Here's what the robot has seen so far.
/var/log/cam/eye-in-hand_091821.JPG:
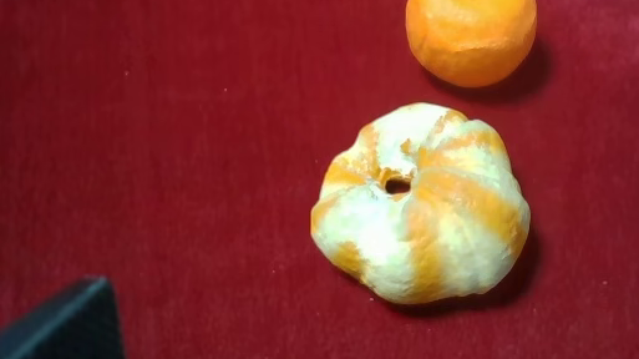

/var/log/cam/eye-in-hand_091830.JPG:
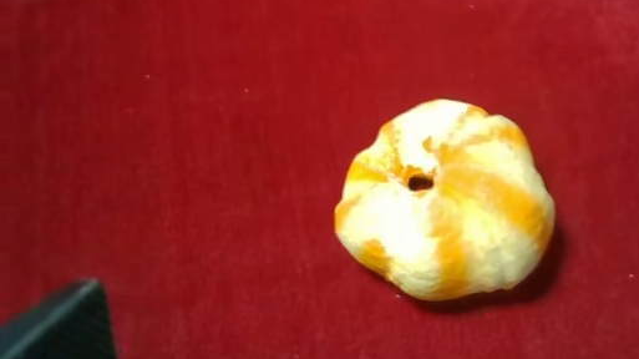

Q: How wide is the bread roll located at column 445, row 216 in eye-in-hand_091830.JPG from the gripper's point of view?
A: 11 centimetres
